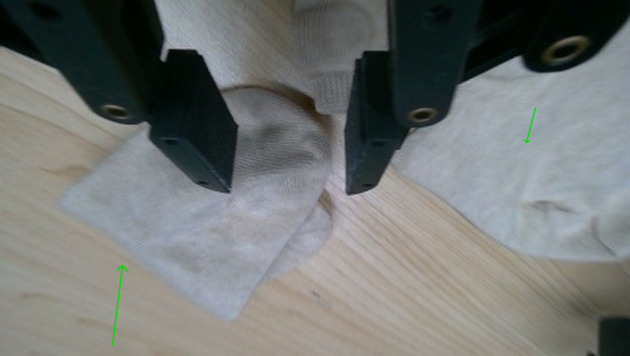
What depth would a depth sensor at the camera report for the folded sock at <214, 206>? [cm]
12.1 centimetres, roughly.
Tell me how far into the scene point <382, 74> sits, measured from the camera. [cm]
Estimated at 7.3 centimetres.
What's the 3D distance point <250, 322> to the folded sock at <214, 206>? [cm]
It's about 10.2 centimetres.
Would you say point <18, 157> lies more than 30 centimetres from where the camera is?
No
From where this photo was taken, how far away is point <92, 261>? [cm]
Roughly 16.8 centimetres from the viewpoint.
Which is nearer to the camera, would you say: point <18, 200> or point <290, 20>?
The nearer one is point <290, 20>.
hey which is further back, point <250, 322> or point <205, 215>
Point <250, 322>, I'd say.
